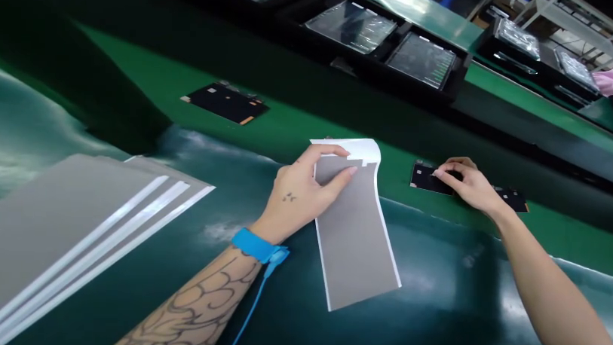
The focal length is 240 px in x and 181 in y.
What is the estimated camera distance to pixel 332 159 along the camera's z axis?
327 millimetres

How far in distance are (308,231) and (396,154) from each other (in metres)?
0.214

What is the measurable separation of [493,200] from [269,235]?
314mm

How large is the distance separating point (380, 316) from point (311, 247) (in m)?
0.152

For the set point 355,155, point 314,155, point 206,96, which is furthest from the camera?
point 206,96

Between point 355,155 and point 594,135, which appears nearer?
point 355,155

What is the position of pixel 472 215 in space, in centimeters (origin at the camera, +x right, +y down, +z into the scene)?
(28.0, 10.9, 35.6)

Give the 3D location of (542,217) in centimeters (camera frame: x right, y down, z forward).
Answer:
(46.4, 13.6, 35.9)

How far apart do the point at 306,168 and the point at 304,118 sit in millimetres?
169

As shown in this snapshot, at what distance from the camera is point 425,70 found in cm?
48.4

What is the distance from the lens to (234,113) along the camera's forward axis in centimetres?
42.4

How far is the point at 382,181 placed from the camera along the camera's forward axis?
377 mm

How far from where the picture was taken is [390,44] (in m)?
0.502

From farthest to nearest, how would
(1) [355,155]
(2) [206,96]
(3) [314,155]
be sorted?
(2) [206,96], (1) [355,155], (3) [314,155]

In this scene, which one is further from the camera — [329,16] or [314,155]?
[329,16]

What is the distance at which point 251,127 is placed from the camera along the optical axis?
1.347 ft

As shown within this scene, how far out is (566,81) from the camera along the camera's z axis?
476mm

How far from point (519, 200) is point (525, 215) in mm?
41

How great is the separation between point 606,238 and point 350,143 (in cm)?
66.4

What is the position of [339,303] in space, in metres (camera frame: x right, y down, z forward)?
(0.041, 0.211, 0.315)

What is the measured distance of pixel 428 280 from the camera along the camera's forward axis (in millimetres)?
321

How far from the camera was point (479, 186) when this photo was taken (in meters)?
0.320
